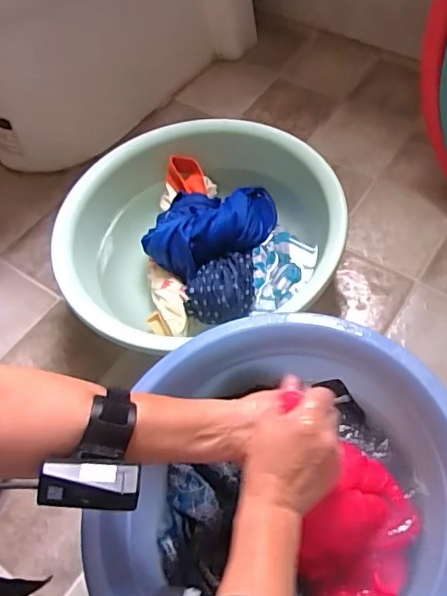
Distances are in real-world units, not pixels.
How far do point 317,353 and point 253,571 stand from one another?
0.882 ft

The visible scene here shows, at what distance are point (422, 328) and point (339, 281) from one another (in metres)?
0.143

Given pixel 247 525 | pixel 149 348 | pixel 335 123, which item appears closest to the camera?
pixel 247 525

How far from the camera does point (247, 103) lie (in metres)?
1.058

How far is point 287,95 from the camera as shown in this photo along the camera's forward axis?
39.96 inches

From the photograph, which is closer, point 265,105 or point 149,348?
point 149,348

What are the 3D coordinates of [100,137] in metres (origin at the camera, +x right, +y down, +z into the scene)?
(-0.218, -0.300, 1.026)

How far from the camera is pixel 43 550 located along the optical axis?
25.60 inches

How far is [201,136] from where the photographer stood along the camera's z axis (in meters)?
0.819

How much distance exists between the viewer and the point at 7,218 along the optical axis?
3.127 ft

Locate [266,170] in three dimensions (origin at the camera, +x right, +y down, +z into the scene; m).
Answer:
(0.074, -0.197, 0.807)

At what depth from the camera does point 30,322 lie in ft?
2.754

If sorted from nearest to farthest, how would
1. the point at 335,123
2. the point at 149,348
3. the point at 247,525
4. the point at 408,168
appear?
the point at 247,525 → the point at 149,348 → the point at 408,168 → the point at 335,123

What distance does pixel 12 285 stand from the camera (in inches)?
33.79

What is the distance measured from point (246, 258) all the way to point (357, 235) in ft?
0.666

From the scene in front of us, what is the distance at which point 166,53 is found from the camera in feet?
3.342

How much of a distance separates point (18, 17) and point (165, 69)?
0.981 feet

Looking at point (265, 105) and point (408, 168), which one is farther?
point (265, 105)

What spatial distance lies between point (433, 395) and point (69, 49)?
30.19 inches

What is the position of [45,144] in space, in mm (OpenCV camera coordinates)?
(-297, -268, 970)

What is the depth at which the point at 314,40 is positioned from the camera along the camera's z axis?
1080mm

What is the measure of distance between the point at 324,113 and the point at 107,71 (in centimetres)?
39.3
